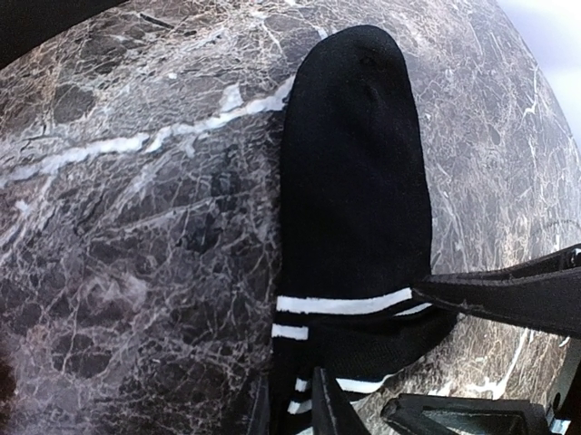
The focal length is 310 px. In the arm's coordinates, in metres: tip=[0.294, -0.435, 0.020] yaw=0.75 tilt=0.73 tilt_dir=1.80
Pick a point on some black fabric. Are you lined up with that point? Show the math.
Black fabric: pixel (356, 213)
Spot straight below the gripper: (290, 383)
Error right in the picture ≈ 0.031 m
Error up in the picture ≈ 0.060 m
Picture right, in the arm's axes = (cos(yaw), sin(yaw)) = (cos(0.75), sin(0.75)) = (0.732, 0.682)
Picture up, in the arm's axes = (-sin(yaw), cos(yaw)) = (-0.682, 0.732)
Move = error right * picture right + error up * picture up = 0.031 * (0.732, 0.682) + 0.060 * (-0.682, 0.732) = (-0.018, 0.065) m
Target = tip + move = (0.294, -0.435) + (-0.018, 0.065) = (0.276, -0.370) m
Length of the move = sqrt((-0.018)^2 + 0.065^2) = 0.067 m
Lined up (within 0.02 m)? 0.067 >= 0.02, so no
